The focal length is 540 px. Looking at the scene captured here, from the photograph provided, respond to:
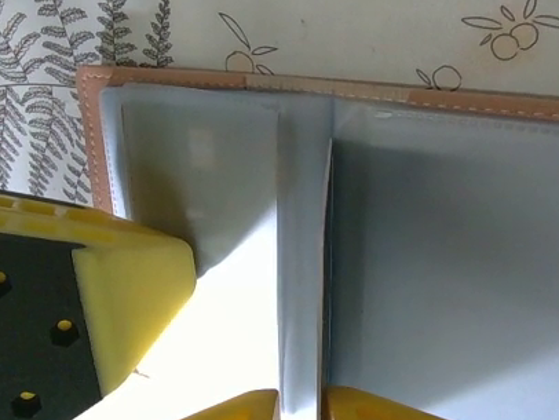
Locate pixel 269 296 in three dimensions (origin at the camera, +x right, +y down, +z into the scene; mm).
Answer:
(-3, 24, 147)

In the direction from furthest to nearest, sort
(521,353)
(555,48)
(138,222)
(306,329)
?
(138,222) → (306,329) → (521,353) → (555,48)

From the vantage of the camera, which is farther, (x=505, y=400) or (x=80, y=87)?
(x=80, y=87)

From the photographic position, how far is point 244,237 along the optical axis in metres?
0.144

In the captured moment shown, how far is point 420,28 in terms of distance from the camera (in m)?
0.110

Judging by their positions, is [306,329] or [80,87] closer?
[306,329]

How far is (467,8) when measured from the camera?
0.104 meters

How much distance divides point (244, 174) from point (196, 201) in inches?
0.75

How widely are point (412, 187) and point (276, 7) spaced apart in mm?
52

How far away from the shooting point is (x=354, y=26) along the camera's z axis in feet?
0.384

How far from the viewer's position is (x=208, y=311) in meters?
0.162

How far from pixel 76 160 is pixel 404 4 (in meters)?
0.120

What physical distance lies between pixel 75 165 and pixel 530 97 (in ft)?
0.466

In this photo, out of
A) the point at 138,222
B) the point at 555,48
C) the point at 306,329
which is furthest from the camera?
the point at 138,222

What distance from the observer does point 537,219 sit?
10.8 centimetres

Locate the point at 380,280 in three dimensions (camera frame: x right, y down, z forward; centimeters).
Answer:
(2.5, 1.7, 13.1)

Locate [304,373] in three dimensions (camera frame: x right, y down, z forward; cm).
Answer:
(0.7, 4.5, 14.7)

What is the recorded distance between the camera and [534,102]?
0.103 meters

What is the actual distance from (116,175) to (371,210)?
8.2 cm

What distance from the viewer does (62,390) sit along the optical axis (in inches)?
4.67

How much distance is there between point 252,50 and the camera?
0.132 m
